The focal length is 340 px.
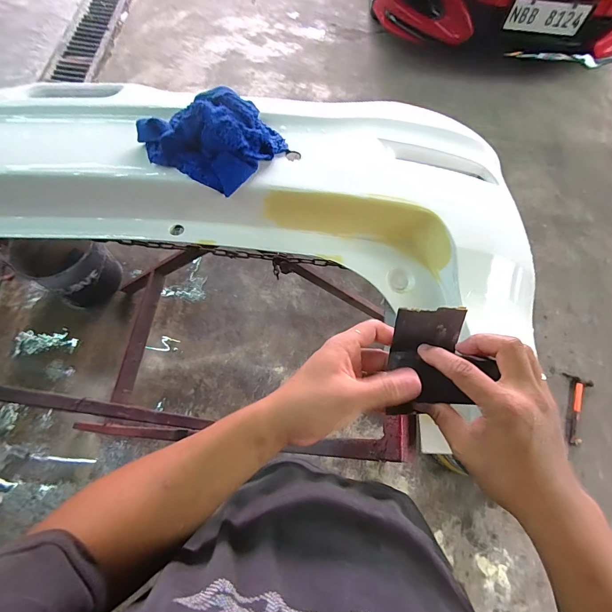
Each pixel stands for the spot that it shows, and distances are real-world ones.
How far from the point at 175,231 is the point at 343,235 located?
0.822 feet

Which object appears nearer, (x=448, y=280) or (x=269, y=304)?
(x=448, y=280)

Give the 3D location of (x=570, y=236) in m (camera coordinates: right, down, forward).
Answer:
(1.387, -0.365, 1.795)

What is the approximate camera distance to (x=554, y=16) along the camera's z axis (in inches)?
77.30

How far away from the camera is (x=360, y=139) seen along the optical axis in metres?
0.534

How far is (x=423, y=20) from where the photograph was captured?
7.009ft

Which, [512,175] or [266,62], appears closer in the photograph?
[512,175]

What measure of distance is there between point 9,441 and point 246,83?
224.6 cm

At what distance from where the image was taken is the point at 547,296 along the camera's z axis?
1.674m

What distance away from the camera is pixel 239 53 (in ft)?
7.816

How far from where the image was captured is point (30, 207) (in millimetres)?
1039

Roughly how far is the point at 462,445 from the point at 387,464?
110.5cm

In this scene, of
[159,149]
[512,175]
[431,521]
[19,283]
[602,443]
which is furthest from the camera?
[512,175]

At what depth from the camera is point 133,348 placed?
118.6 cm

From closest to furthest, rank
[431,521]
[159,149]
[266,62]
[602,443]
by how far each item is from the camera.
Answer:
[159,149] < [431,521] < [602,443] < [266,62]

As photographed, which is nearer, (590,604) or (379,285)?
(590,604)

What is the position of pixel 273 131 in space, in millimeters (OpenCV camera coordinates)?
(-48, -258, 505)

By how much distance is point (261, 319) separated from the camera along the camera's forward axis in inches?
61.24

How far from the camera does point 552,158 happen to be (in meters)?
1.851

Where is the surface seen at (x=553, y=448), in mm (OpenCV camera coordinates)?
(197, 113, 272)

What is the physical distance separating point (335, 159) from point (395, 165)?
0.117 meters

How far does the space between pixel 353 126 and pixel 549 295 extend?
5.317 ft

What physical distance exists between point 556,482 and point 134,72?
9.589 ft
